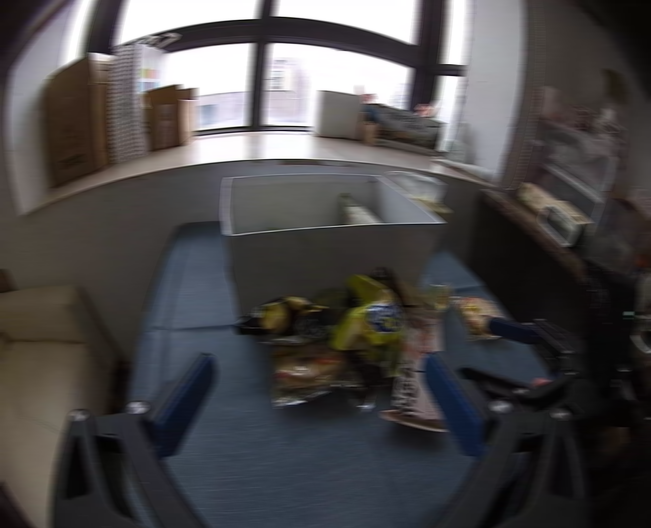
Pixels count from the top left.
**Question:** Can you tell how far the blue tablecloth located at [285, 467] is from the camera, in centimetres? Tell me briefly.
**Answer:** About 17.8cm.

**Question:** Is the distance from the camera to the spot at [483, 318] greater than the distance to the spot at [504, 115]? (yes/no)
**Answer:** No.

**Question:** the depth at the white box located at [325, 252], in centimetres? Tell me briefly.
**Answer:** Looks like 28.6cm.

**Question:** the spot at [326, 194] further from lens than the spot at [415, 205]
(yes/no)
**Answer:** Yes.

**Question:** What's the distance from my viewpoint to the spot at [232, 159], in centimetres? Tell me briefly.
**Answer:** About 44.9cm from the camera.

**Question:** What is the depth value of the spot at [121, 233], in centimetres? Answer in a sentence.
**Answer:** That's 44.1cm.

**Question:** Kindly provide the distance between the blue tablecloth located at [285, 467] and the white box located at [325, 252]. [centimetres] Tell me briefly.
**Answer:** About 23.1cm, straight-line.

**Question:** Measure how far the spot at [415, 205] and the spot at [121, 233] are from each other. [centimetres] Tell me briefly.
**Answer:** Around 62.7cm.

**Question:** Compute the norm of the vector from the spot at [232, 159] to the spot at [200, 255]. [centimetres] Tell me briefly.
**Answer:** Roughly 21.2cm in a straight line.

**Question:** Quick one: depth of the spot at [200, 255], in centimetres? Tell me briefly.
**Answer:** Looks like 40.2cm.

